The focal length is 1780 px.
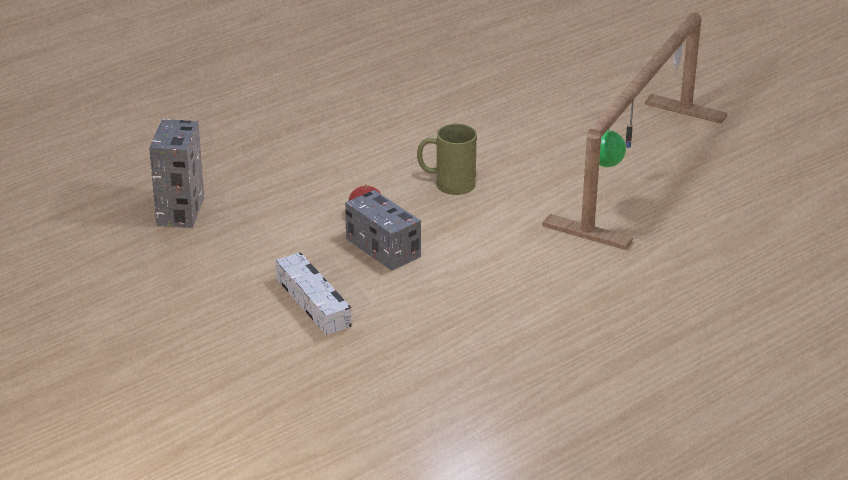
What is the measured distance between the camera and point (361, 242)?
10.167ft

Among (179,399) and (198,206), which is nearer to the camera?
(179,399)

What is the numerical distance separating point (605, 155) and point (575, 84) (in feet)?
1.75

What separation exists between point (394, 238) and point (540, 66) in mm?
787

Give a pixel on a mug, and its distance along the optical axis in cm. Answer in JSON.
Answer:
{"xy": [453, 158], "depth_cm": 321.4}

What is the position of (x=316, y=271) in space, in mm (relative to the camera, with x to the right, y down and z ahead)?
(-180, 53, 2982)

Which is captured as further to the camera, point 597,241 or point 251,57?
point 251,57

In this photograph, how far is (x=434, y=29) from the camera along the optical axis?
379.6 centimetres

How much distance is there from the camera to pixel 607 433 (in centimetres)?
270.6

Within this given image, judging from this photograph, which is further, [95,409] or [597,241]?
[597,241]

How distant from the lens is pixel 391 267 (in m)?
3.05

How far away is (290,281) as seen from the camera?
2.98 metres

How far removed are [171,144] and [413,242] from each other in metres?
0.45

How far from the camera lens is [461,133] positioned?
10.706 ft

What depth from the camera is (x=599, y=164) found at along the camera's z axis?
10.225ft

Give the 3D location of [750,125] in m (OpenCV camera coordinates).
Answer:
(0.636, -0.223, 3.472)

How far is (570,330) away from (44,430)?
0.85m

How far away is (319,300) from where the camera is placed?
291.4 cm
